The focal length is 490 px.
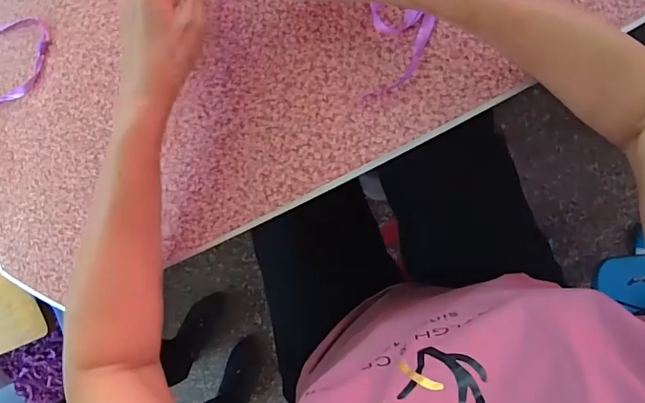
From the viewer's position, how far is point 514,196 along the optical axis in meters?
0.53

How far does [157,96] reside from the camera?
324 mm

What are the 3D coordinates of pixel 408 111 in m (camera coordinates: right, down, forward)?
(0.071, -0.071, 0.388)

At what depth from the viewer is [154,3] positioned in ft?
1.02

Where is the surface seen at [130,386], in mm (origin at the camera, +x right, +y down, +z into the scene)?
(-135, 138, 319)

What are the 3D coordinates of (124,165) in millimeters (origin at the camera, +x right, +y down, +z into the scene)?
(-139, -26, 325)

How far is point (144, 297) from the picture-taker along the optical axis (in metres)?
0.34

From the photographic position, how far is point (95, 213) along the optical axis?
33.3 cm

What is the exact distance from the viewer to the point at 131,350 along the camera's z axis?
33.5 cm

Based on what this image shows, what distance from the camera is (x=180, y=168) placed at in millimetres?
411

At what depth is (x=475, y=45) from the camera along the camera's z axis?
379mm

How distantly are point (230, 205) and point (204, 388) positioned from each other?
0.96 meters

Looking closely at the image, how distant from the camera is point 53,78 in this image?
16.61 inches
